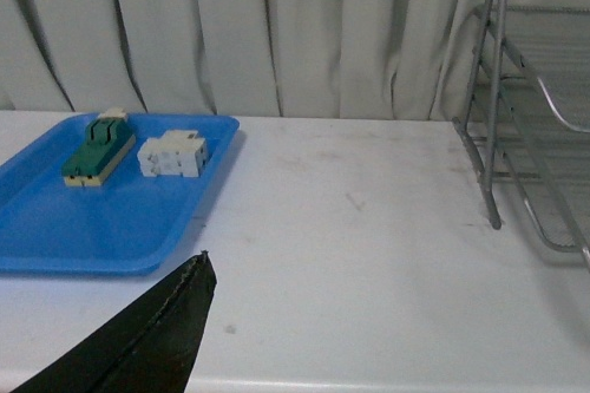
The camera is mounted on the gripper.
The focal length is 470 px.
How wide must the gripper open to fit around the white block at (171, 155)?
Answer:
89 mm
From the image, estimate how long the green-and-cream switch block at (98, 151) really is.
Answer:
120 mm
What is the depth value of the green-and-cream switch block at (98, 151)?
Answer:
619 mm
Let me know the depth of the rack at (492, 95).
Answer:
545 mm
